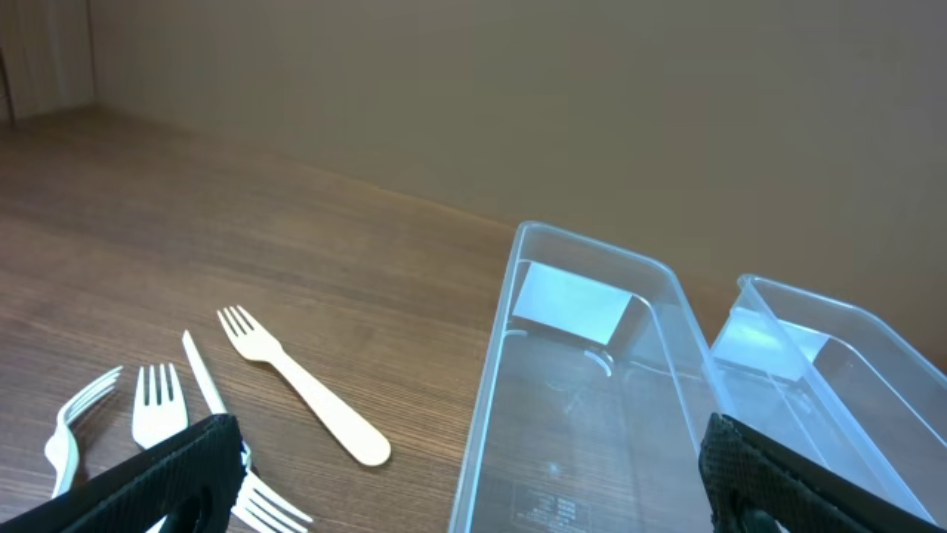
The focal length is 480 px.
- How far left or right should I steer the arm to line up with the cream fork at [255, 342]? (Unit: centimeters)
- My estimate is 15 cm to the left.
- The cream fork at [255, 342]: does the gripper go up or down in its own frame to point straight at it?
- Shift down.
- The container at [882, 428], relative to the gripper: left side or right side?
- Right, I think.
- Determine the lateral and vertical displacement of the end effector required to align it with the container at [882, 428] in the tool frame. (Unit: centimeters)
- Move 33 cm to the right and 21 cm down.
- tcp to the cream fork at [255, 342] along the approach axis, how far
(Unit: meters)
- Still 0.20 m.
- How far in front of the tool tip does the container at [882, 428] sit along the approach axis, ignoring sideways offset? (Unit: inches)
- Around 8 in forward.
